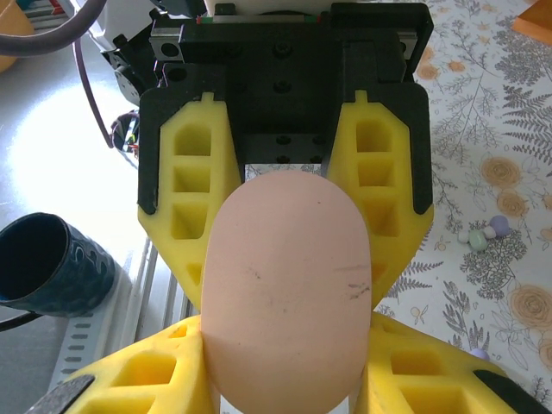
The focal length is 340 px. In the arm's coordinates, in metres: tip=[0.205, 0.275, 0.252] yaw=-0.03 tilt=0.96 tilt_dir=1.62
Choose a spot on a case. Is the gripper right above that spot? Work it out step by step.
Case: at (289, 285)
Spot straight below the gripper: (282, 335)
Offset right in the image: about 0.004 m
Offset up in the image: about 0.007 m
Image right, in the arm's axes = (cos(yaw), sin(yaw)) = (cos(-0.03), sin(-0.03)) = (1.000, -0.030)
Image up, in the arm's axes = (-sin(yaw), cos(yaw)) = (0.030, 1.000)
Move = offset right * image right + offset up * image up = 0.004 * (1.000, -0.030) + 0.007 * (0.030, 1.000) = (0.004, 0.007) m
Target = tip + move = (0.205, 0.275) + (0.004, 0.007) = (0.209, 0.282) m
Length of the move = sqrt(0.004^2 + 0.007^2) = 0.008 m
Lined up (within 0.02 m)? 0.008 < 0.02, so yes
